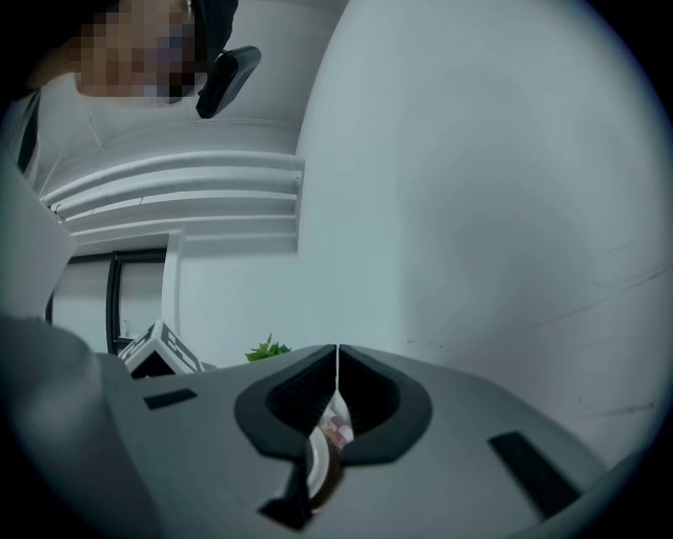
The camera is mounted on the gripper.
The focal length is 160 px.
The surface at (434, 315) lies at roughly 183 millimetres from the camera.
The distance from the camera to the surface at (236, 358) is 856 millimetres.
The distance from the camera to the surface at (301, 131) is 1018 millimetres.
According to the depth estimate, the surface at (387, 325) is 271 millimetres from the camera.
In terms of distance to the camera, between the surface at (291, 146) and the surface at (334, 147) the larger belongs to the surface at (291, 146).
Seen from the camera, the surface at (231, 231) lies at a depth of 1062 millimetres.
